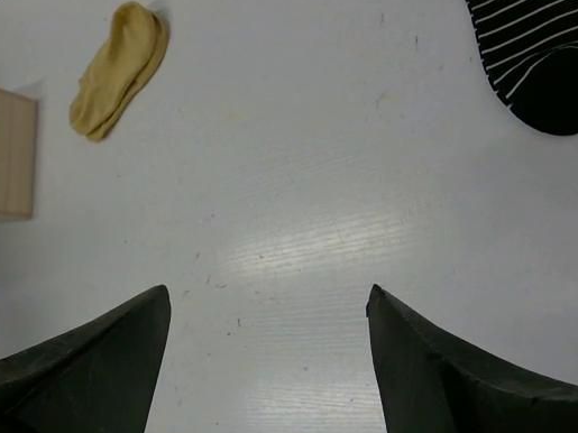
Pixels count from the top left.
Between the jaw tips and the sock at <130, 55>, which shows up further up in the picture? the sock at <130, 55>
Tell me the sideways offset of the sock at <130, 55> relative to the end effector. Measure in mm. 161 millimetres left
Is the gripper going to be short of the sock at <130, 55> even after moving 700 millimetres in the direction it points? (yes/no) no
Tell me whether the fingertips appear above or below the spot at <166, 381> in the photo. above
